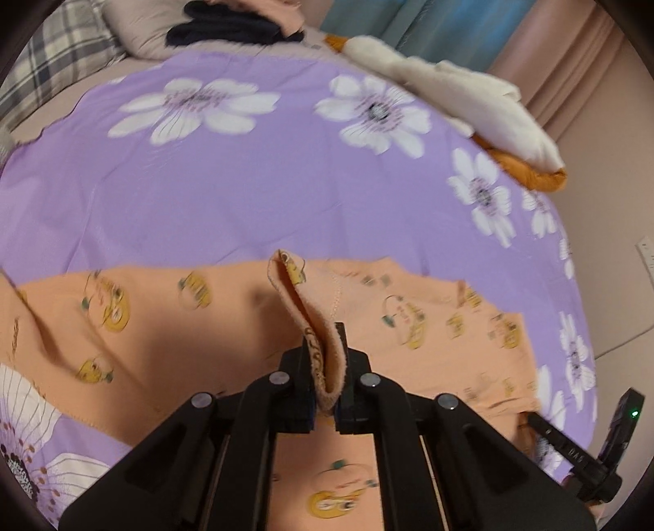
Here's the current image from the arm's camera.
Estimate depth: the surface at (401, 115).
=> approx. 0.430 m
what depth is the purple floral bedsheet at pixel (229, 179) at
=> approx. 0.223 m
What is the depth value of the small peach garment at pixel (134, 323)?
=> approx. 0.121 m
How far is the surface at (187, 109) from the small peach garment at pixel (134, 323)?
=> approx. 0.300 m
Depth-wise, how much farther is the surface at (337, 165) than the surface at (313, 442)?
=> approx. 0.178 m
Which is the more faraway one, the surface at (187, 109) or the surface at (248, 363)?
=> the surface at (187, 109)
What is the distance between the camera and the surface at (388, 393)?
=> approx. 0.069 m
What is the distance between the camera and the surface at (455, 249)?
=> approx. 0.311 m
